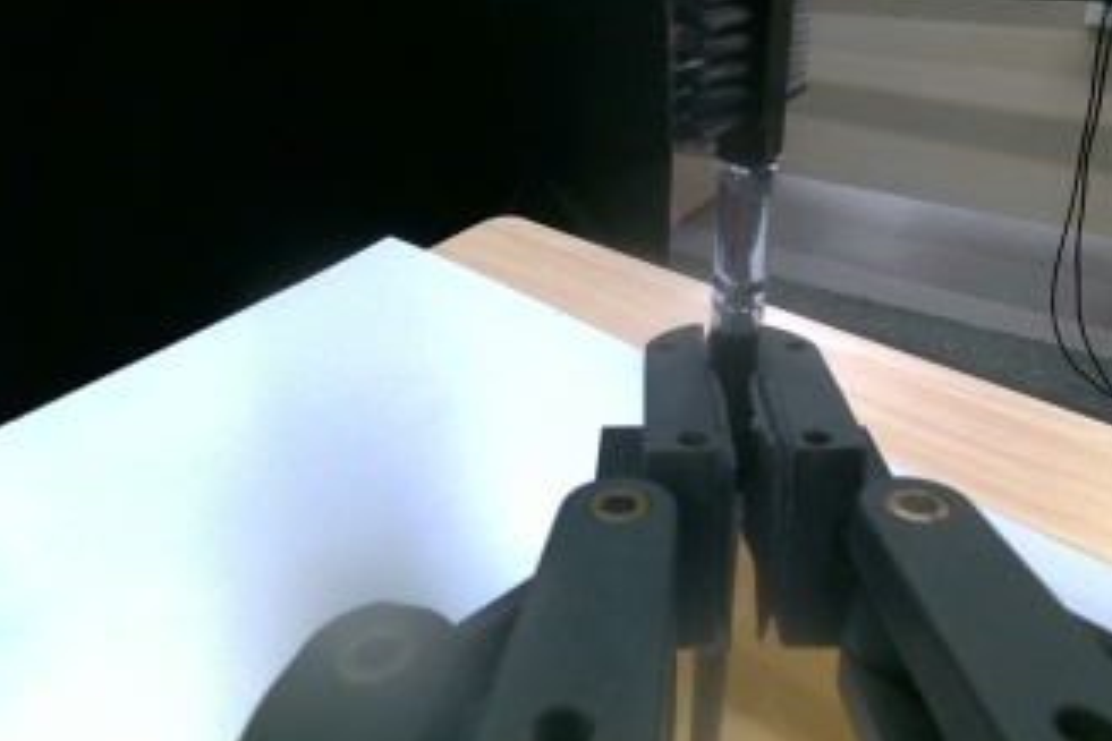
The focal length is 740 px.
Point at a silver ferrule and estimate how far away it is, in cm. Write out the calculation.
Location: (746, 181)
Edge pixels: (733, 332), (749, 166)
Span in pixels = √((749 − 733)² + (332 − 166)²) = 167 px
Physical span ≈ 2.1 cm
Depth = focal length × physical span / span in pixels = 740 × 2.1 / 167 = 9.3 cm
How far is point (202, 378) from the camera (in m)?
0.423
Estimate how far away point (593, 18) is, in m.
1.196
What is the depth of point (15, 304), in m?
0.912
